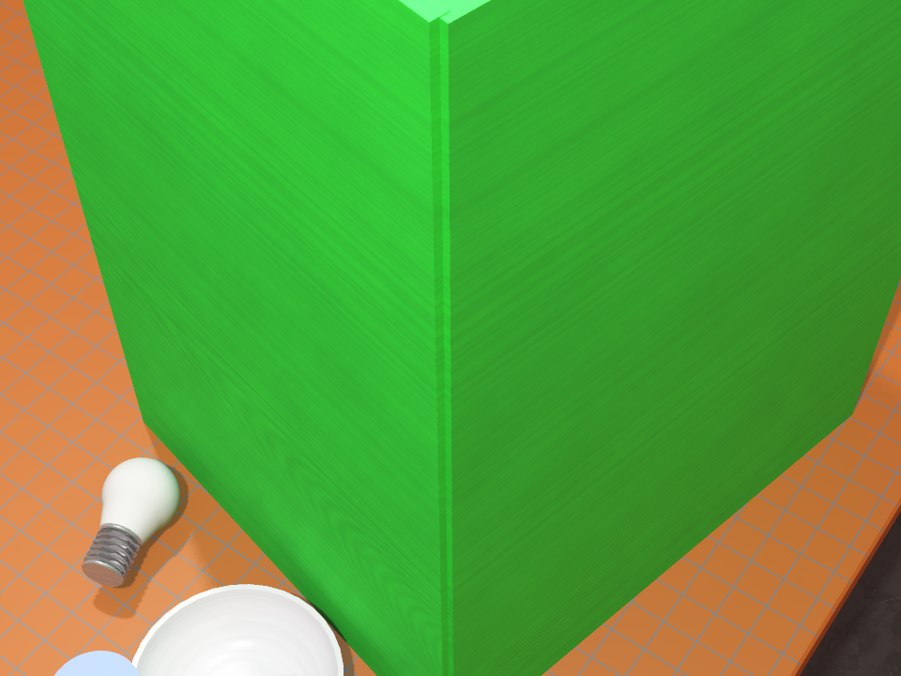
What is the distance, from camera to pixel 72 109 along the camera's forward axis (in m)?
0.678

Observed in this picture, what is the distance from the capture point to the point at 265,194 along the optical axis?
1.807ft

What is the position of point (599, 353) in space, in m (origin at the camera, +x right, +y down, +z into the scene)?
(0.061, 0.006, 0.590)

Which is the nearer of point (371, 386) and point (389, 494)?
point (371, 386)

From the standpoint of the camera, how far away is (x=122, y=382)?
3.012 ft

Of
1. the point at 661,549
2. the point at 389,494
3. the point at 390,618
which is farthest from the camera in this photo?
the point at 661,549

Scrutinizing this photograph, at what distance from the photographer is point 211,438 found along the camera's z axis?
795mm

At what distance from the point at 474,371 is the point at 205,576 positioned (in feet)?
1.180

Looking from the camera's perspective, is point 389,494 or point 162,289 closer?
point 389,494

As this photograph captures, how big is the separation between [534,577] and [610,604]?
11.9 centimetres

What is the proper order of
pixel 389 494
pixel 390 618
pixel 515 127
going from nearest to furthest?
pixel 515 127 → pixel 389 494 → pixel 390 618

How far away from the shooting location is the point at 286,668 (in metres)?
0.787

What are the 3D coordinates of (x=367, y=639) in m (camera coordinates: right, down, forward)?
(-0.044, 0.159, 0.766)

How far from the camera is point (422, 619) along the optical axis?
67.5 centimetres

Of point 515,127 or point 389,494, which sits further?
point 389,494

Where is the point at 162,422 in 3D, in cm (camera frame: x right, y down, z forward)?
(-17.1, 5.1, 86.2)

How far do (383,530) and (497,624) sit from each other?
0.086 m

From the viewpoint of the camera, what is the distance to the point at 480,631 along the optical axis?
68.6cm

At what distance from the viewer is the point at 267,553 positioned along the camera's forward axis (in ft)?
2.729

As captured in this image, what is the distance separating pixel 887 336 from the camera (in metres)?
0.939

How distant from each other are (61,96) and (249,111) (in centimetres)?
19.7

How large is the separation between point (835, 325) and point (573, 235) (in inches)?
12.05

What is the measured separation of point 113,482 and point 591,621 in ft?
0.918
